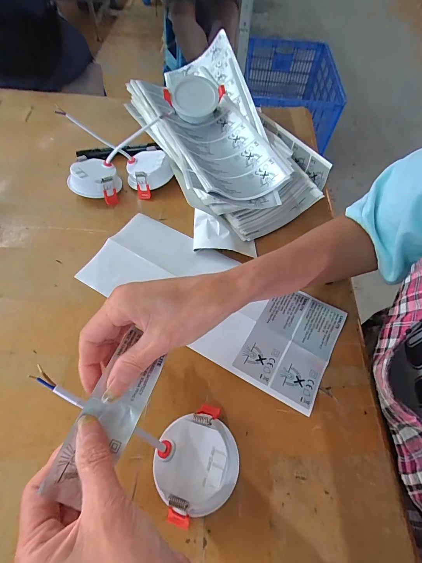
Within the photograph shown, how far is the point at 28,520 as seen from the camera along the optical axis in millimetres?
162

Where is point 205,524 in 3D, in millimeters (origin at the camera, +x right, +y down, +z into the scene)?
(-5, 196, 232)

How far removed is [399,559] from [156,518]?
193mm

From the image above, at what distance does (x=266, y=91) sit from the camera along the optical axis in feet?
7.183

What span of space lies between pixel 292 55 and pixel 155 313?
7.377 ft

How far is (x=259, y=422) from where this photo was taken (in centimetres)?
27.3

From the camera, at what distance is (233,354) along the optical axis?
302 mm

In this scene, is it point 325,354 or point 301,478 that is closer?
point 301,478

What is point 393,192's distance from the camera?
0.277 m

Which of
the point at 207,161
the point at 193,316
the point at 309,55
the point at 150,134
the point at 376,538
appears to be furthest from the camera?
the point at 309,55

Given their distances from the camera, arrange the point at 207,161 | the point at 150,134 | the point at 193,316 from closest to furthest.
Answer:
the point at 193,316 → the point at 207,161 → the point at 150,134

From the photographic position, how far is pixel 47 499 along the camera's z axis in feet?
0.569

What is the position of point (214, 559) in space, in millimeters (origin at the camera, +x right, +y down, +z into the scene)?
(3, 213, 221)

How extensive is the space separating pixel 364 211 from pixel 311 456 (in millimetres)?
243

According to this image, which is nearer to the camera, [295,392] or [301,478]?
[301,478]

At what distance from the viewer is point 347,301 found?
33.9 centimetres

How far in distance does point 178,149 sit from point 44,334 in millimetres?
284

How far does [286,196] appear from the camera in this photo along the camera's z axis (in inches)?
16.01

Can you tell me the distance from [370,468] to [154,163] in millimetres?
430

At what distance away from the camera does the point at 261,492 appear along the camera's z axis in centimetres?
24.4

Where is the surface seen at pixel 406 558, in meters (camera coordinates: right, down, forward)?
(0.152, 0.216, 0.225)

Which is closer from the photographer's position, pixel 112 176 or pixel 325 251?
pixel 325 251

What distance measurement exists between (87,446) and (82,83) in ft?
4.446
